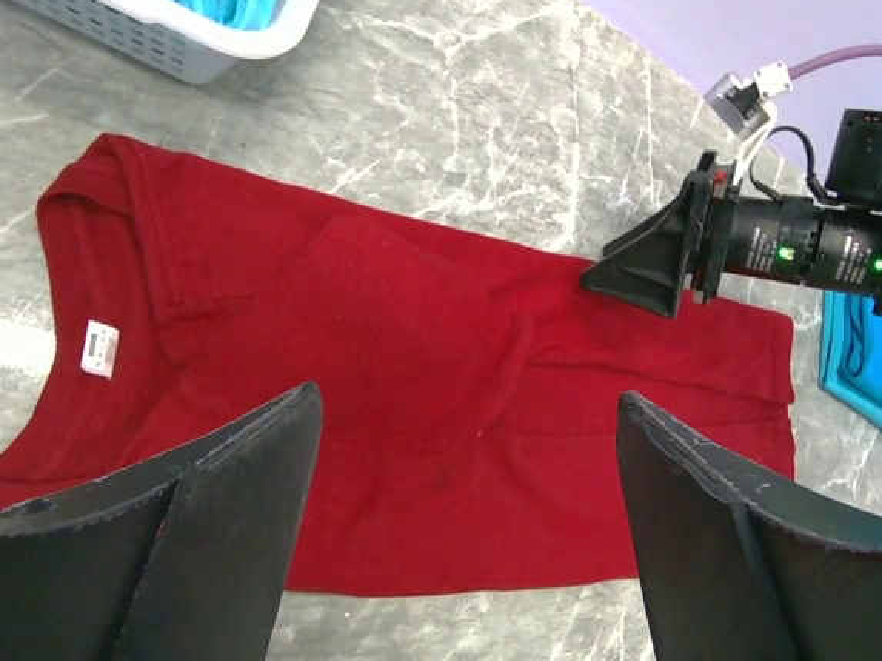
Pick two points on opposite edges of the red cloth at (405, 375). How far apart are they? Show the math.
Real size ≈ 25.5 cm
Edge pixels: (348, 592), (445, 229)
Size in pixels = √((445 - 348)² + (592 - 229)²) = 376 px
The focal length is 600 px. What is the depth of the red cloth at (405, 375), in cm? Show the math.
Distance = focal length × real size / size in pixels = 600 × 25.5 / 376 = 40.7 cm
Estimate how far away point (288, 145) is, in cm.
40.5
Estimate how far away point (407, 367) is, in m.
0.405
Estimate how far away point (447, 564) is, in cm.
40.0
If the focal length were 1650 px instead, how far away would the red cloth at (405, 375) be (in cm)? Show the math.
Distance = focal length × real size / size in pixels = 1650 × 25.5 / 376 = 111.9 cm
